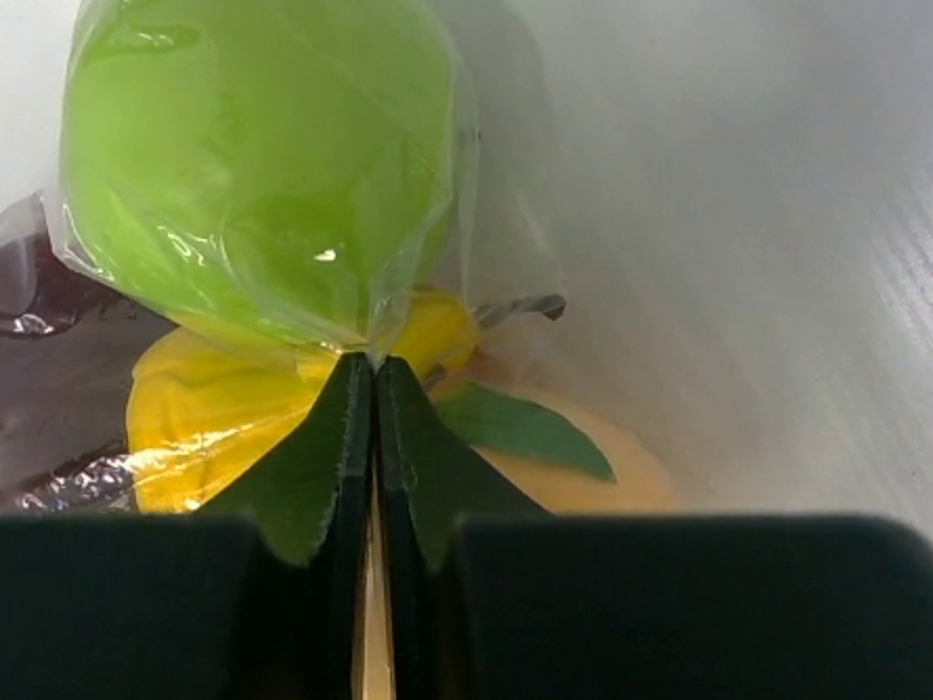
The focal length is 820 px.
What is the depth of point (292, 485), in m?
0.087
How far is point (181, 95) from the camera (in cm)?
14.6
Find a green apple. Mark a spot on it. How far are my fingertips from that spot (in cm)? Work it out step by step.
Where the fingertips would meet: pixel (374, 376), depth ~ 14.9 cm
Green apple: pixel (261, 101), depth ~ 14.4 cm
Forward = object depth - fingertip depth = 14.4 - 14.9 = -0.5 cm
Right of the fingertips ~ -2.0 cm
Down from the fingertips ~ -4.9 cm
Total distance = sqrt(forward**2 + right**2 + down**2) = sqrt((-0.5)**2 + (-2.0)**2 + (-4.9)**2) = 5.3 cm
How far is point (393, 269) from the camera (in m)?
0.144
